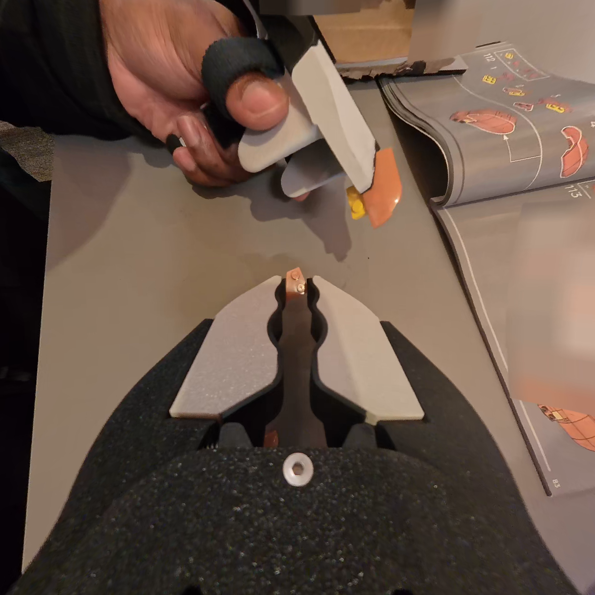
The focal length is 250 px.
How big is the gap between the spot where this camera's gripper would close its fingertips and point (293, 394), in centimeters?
7.5

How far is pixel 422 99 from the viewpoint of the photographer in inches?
8.19

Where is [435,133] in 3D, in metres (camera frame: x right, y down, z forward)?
(0.095, -0.113, 0.171)

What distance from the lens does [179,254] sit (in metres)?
0.20

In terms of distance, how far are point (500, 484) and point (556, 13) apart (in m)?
0.42

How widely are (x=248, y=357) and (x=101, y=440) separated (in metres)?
0.04

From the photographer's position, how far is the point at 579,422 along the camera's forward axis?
147 millimetres

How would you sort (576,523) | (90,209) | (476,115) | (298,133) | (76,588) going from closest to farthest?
(76,588) → (298,133) → (576,523) → (476,115) → (90,209)

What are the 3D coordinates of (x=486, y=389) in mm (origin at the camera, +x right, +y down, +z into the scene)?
(119, 58, 157)

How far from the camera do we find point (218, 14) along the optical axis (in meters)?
0.13

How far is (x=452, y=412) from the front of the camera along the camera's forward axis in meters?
0.07

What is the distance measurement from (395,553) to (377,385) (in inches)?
1.41

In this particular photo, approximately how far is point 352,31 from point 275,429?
36.6cm

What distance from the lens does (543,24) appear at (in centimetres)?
24.0

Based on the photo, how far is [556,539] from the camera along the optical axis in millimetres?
134

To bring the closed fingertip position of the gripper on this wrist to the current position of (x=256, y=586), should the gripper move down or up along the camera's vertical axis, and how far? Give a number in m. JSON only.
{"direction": "down", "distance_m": 0.052}

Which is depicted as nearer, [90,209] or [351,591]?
[351,591]

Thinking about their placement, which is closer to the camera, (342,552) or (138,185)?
(342,552)

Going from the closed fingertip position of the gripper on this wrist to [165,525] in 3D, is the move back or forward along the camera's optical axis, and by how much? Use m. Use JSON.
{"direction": "back", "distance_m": 0.102}

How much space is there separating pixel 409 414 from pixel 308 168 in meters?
0.14

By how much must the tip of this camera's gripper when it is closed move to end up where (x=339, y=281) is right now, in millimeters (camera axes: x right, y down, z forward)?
(31, -2, 38)

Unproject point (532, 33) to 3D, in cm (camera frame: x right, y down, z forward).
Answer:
(22.4, -25.2, 23.8)

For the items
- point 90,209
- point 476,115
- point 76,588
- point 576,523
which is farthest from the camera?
point 90,209

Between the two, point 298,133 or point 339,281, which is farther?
point 339,281

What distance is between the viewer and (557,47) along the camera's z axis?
23.1 centimetres

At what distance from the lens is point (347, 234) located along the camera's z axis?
19.2cm

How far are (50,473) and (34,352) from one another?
0.09 m
